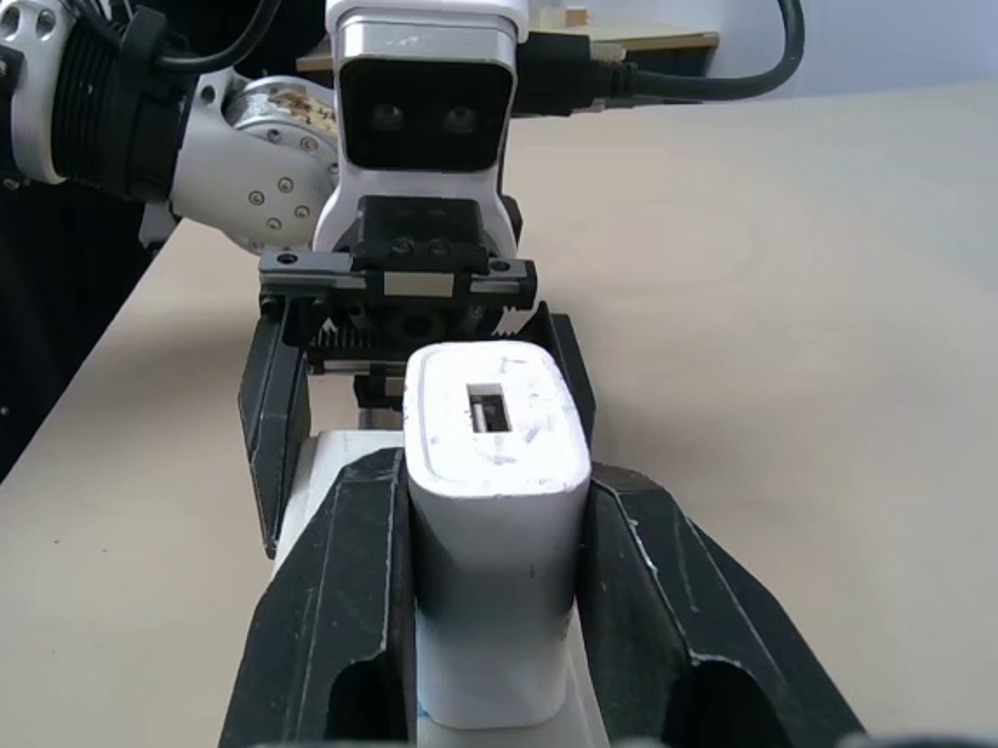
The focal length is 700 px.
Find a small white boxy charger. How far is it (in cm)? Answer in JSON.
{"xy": [498, 514], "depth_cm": 8.1}
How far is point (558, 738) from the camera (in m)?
0.103
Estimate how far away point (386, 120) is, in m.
0.170
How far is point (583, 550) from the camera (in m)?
0.085
